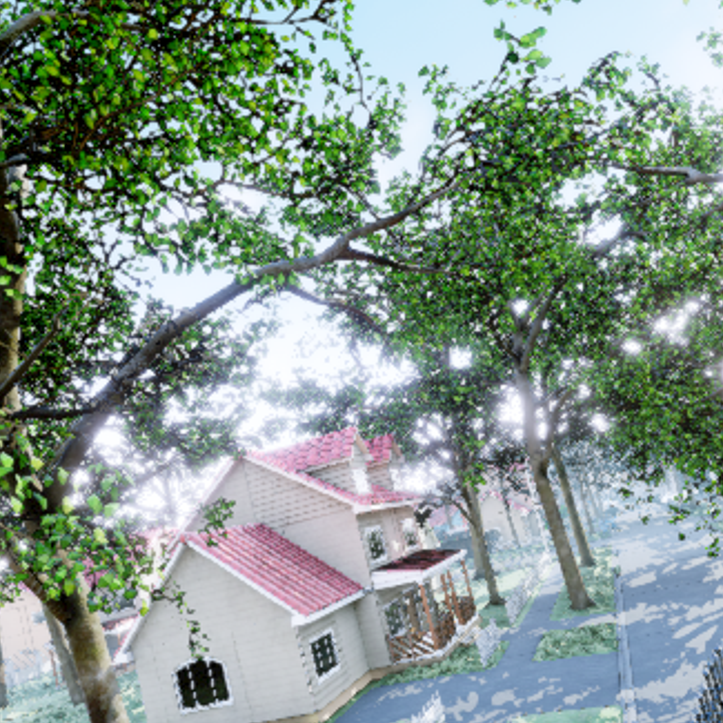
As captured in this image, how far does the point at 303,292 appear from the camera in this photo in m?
12.0

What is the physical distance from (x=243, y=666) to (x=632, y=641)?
12.6 metres

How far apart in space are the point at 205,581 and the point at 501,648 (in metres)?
11.2

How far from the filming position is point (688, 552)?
127 feet

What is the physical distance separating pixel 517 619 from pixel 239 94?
24963mm

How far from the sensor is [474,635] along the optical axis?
27.7 m

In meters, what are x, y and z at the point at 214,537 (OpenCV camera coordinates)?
(-4.85, 6.02, 23.34)

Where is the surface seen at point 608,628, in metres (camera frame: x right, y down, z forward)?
(9.12, 9.92, 24.50)

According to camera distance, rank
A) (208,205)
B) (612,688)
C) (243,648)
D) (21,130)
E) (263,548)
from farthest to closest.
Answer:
(263,548), (243,648), (612,688), (21,130), (208,205)

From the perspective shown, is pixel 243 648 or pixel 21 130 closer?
pixel 21 130

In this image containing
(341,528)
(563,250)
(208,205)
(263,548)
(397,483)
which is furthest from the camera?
(397,483)

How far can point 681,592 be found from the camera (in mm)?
27671

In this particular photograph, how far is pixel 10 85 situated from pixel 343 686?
1965 centimetres

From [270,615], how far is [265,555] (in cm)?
288

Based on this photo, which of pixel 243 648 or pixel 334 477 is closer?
pixel 243 648

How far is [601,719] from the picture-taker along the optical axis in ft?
49.6

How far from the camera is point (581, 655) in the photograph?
21354 millimetres

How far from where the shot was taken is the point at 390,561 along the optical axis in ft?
91.9

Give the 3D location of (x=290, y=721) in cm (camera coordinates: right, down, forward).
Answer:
(-218, 1116, 2051)

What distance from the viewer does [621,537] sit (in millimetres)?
57919

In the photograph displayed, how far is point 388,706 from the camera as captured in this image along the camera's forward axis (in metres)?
20.3

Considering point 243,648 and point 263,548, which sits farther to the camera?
point 263,548

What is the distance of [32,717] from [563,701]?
31.6m
